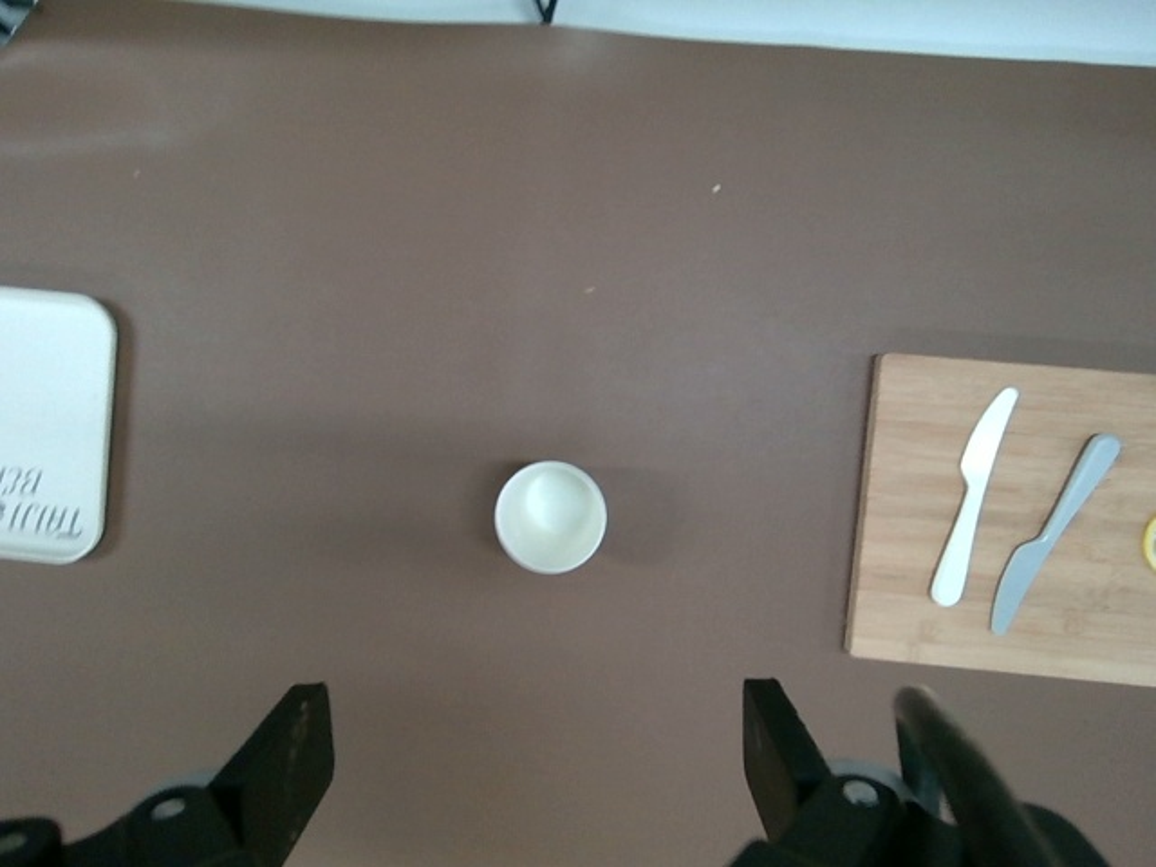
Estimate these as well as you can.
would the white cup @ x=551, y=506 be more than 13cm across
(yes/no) no
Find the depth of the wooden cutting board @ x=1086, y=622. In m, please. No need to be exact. 0.53m
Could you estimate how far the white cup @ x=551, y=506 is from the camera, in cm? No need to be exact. 52cm
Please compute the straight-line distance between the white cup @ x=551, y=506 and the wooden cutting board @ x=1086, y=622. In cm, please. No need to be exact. 42cm
